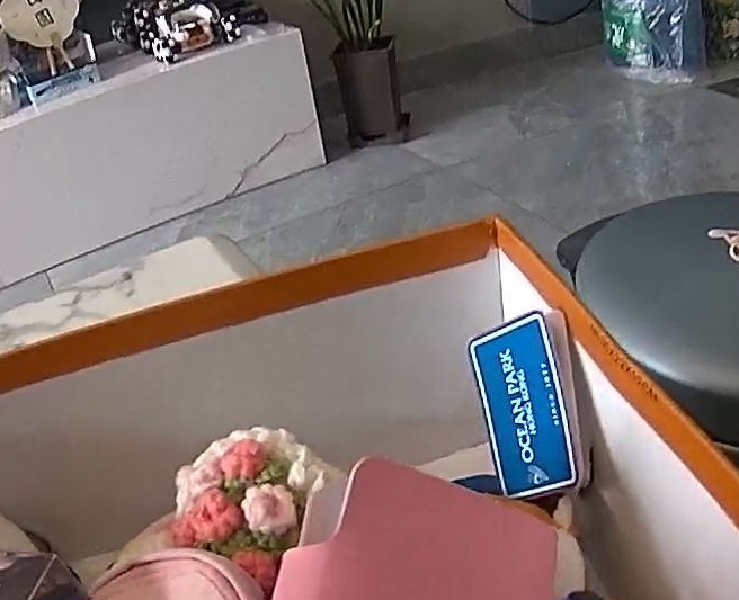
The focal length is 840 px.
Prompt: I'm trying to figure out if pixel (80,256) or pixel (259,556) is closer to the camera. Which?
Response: Pixel (259,556)

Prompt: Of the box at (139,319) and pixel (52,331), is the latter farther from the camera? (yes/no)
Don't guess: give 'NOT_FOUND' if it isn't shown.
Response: Yes

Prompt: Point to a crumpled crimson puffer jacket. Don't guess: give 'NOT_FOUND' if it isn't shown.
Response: NOT_FOUND

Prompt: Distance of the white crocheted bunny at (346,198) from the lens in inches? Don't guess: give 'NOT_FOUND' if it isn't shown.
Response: NOT_FOUND

